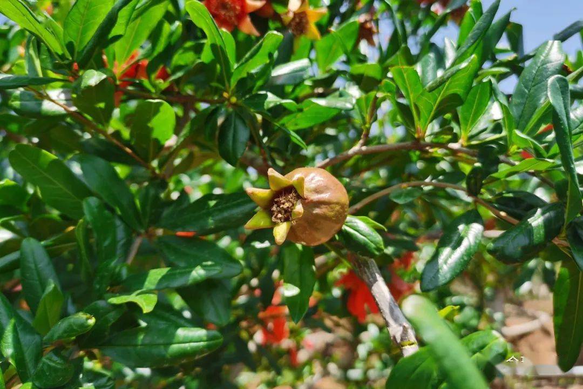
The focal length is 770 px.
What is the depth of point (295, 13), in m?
0.477
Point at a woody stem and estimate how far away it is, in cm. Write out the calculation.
Position in the image: (387, 306)
Endpoints: (360, 257), (413, 353)
Size in pixels = √((413 − 360)² + (353 − 257)²) = 110 px
Physical size ≈ 5.1 cm
Distance from the camera = focal length × physical size ÷ size in pixels = 770 × 5.1 ÷ 110 = 35.7 cm
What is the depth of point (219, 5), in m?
0.464
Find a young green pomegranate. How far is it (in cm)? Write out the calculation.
Position in the image: (300, 206)
Endpoints: (257, 205), (347, 205)
Size in pixels = 347 − 257 = 90 px
Physical size ≈ 4.4 cm
Distance from the camera = focal length × physical size ÷ size in pixels = 770 × 4.4 ÷ 90 = 37.6 cm
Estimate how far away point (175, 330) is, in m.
0.375
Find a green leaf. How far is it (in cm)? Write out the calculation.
Position in the image: (160, 346)
Endpoints: (100, 349), (222, 341)
Size in pixels = √((222 − 100)² + (349 − 341)²) = 122 px
Physical size ≈ 5.9 cm
Distance from the camera = focal length × physical size ÷ size in pixels = 770 × 5.9 ÷ 122 = 37.2 cm
